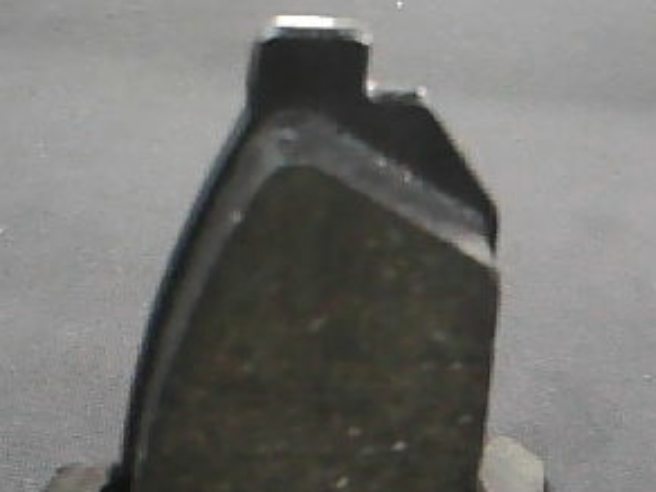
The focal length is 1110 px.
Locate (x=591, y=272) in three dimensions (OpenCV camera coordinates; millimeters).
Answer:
(137, 14, 586)

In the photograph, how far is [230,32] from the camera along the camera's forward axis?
845 millimetres

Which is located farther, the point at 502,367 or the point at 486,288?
the point at 502,367

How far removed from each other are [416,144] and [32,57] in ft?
2.381

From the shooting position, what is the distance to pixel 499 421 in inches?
19.18

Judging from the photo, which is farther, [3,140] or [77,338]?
[3,140]

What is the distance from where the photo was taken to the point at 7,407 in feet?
1.596

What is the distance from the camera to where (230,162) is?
0.120 metres

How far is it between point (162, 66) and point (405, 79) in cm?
17.3

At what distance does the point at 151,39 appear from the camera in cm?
83.0

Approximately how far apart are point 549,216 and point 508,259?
5.4 centimetres

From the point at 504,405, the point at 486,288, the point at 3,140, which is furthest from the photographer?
the point at 3,140

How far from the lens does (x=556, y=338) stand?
0.538 metres

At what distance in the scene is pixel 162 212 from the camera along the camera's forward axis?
62.5 cm

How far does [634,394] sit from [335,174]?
0.422m

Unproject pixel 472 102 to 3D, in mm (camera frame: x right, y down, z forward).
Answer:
(97, -97, 753)

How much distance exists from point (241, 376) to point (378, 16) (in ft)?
2.566

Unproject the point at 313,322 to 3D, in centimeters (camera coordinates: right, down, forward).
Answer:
(-0.2, 0.8, 11.8)

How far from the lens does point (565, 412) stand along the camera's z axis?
494mm

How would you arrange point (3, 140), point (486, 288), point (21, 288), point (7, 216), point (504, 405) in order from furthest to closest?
point (3, 140)
point (7, 216)
point (21, 288)
point (504, 405)
point (486, 288)

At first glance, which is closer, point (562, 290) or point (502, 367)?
point (502, 367)

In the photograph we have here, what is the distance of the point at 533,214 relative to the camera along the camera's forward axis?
24.98 inches

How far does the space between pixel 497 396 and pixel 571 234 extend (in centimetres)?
15.9
